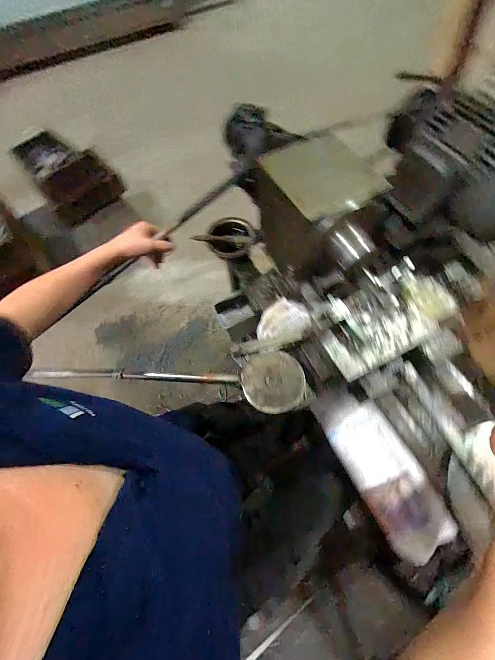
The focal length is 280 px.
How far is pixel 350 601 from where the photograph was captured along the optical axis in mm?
952

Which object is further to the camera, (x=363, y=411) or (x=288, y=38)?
(x=363, y=411)

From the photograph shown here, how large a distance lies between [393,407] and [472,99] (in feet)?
2.324

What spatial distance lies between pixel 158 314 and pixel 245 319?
942 mm

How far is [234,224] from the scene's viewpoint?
0.793m

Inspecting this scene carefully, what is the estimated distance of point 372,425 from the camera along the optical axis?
0.542 m

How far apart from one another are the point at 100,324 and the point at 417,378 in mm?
1536

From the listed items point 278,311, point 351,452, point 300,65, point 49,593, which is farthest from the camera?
point 278,311

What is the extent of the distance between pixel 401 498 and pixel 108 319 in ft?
5.018

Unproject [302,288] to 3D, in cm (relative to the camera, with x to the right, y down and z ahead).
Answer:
(11.6, -8.7, 59.0)

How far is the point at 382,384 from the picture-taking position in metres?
0.477

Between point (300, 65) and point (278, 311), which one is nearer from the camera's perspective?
point (300, 65)

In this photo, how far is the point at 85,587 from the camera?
234 mm

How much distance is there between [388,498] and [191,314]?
4.068ft

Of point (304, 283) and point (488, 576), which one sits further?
point (304, 283)

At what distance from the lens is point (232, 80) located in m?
0.408

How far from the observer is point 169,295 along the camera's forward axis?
1592 mm

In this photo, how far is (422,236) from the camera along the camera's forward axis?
0.662 metres

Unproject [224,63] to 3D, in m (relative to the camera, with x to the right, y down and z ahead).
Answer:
(-0.029, -0.338, 0.356)

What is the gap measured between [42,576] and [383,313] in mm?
478

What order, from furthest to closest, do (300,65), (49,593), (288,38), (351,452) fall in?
(351,452) → (300,65) → (288,38) → (49,593)

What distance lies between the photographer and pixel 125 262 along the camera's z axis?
20.85 inches

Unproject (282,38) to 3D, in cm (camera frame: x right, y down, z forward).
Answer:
(4.7, -38.8, 37.4)
